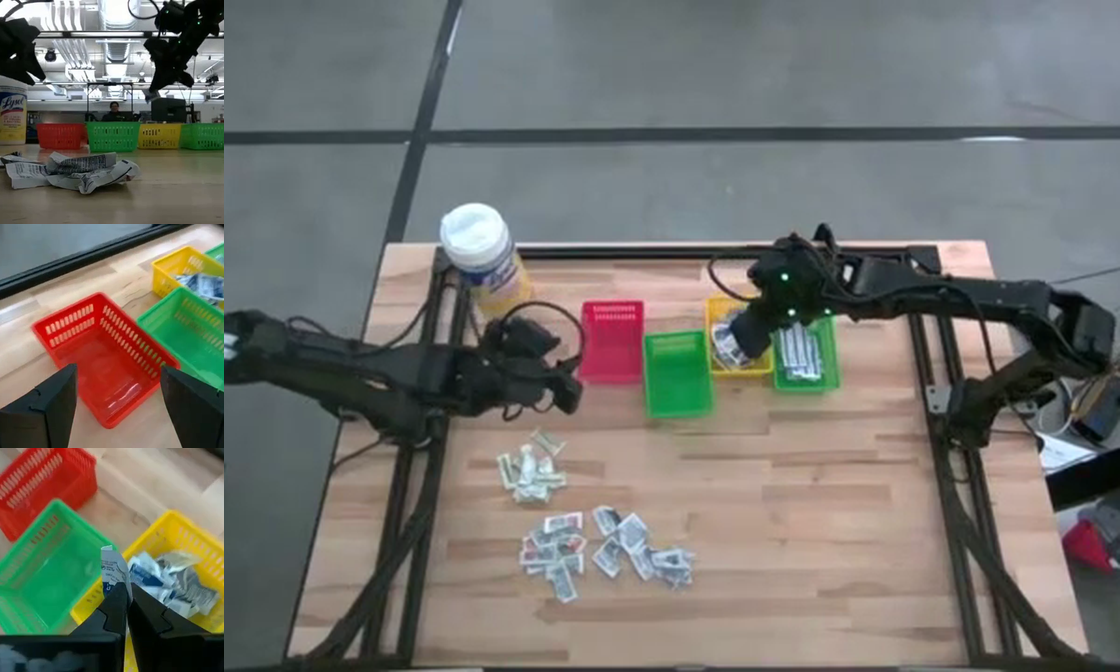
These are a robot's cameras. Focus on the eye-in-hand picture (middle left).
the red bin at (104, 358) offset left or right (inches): 0.3 to the left
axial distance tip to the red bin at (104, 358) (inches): 7.6
